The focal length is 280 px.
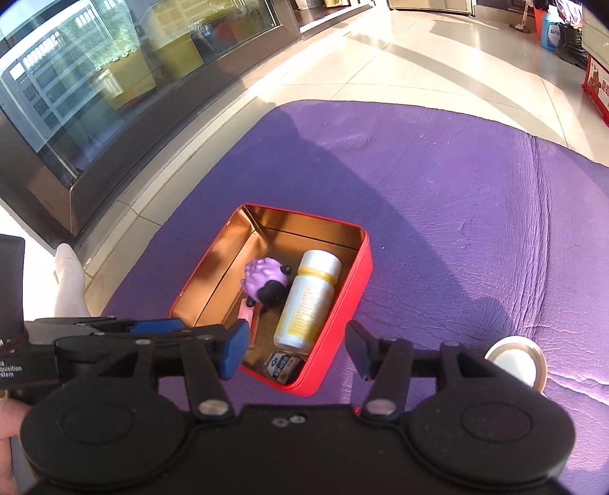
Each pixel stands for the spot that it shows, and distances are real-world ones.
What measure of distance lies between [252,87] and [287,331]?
0.805 meters

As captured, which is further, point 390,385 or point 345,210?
point 345,210

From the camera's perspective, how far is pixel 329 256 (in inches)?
11.72

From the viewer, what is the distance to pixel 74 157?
521mm

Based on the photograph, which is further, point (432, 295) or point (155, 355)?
point (432, 295)

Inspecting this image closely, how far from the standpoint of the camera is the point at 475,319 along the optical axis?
259mm

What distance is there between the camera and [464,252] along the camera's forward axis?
0.996ft

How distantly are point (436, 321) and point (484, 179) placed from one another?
0.242m

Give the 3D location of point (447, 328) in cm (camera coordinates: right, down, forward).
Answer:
(15.8, 7.3, 26.5)

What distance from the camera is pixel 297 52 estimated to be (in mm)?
889

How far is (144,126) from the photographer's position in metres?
0.631

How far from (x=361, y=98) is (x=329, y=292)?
54.9 centimetres

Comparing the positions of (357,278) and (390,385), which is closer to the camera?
(390,385)

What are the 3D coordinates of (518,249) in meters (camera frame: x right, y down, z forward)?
(0.278, -0.014, 0.278)

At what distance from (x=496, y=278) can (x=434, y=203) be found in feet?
0.446

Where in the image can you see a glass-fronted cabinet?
(95, 88)

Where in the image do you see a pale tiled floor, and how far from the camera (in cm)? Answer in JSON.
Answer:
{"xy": [438, 65], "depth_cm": 64.3}

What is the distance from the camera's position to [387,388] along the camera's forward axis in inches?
2.54

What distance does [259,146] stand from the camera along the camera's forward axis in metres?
0.562
